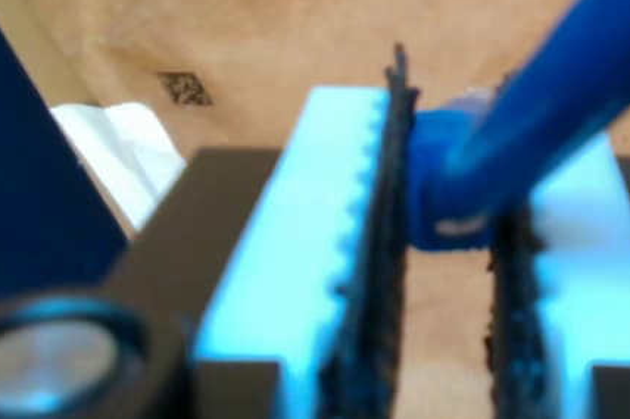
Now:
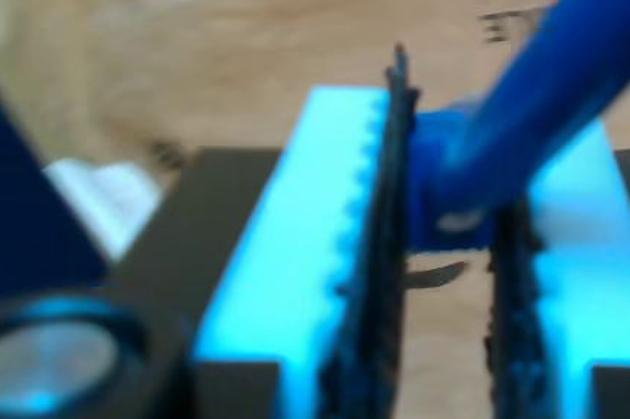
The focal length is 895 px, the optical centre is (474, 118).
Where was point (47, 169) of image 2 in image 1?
[55, 110]
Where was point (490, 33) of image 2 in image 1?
out of view
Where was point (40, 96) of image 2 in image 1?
[52, 26]
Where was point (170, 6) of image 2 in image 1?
out of view
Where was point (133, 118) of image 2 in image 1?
[152, 46]
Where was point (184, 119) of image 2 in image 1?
[208, 44]
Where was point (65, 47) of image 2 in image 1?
out of view
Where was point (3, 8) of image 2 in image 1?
out of view
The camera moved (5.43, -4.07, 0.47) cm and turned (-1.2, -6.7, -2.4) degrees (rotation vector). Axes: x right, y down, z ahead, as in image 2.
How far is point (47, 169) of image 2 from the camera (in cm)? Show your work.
Match in image 1: (55, 110)
Lens distortion: small
Corrected for the turn = (55, 110) rotated by (1.2, 6.7, 2.4) degrees = (177, 77)
Disparity in x = 177 − 47 = 130 px
Pixels from centre = 177 − 474 = -297 px
Depth = (focal length × move right − pixels from centre × move ahead) ÷ disparity = (895 × 5.43 − (-297) × 0.47) ÷ 130 = (4859.85 − (-139.59)) ÷ 130 = 4999.44 ÷ 130 = 38.5 cm
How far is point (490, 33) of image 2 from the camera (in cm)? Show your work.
Match in image 1: out of view, so can't triangulate
Estimated depth ≈ 31.2 cm
